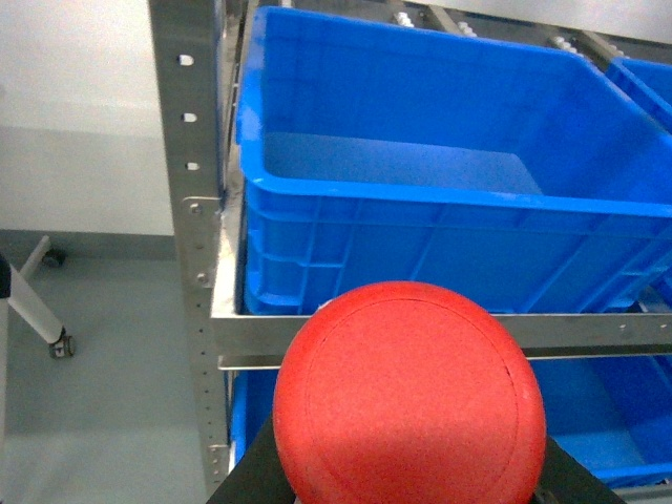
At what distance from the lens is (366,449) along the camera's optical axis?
2.54 inches

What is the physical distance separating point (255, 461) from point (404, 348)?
2.8cm

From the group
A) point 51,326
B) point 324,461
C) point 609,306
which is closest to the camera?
point 324,461

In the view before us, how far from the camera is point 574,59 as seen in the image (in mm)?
542

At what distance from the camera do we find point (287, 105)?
54.8 centimetres

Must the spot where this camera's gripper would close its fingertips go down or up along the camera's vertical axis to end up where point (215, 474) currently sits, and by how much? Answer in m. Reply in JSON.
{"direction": "down", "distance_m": 0.392}

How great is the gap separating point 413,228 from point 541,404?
9.94 inches

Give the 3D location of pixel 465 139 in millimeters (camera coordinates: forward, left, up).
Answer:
(626, -182, 183)

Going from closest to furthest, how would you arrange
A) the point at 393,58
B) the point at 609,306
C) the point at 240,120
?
1. the point at 240,120
2. the point at 609,306
3. the point at 393,58

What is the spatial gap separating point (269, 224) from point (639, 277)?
365 millimetres

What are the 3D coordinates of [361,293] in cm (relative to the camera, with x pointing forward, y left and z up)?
(7.4, -0.3, -0.6)

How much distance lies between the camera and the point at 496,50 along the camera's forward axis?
1.730 feet

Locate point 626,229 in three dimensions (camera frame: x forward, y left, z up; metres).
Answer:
(0.346, -0.234, 0.027)

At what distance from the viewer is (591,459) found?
89.2cm

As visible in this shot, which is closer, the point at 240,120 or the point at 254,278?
the point at 240,120

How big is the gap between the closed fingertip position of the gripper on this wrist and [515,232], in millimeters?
268

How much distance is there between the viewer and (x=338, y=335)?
0.068m

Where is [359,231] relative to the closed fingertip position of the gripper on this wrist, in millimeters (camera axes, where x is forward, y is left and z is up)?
(206, -3, 45)

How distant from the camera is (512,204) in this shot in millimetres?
299

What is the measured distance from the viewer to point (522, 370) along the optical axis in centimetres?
6.7

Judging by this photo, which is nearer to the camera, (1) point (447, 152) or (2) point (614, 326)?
(2) point (614, 326)

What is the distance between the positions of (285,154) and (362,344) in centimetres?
51.2

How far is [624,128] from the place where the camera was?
1.584ft

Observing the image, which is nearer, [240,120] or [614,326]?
[240,120]

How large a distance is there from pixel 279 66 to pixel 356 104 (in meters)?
0.111

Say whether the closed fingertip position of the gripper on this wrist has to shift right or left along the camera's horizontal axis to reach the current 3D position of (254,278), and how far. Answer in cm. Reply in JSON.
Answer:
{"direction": "left", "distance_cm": 8.5}

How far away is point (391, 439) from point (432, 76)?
21.94 inches
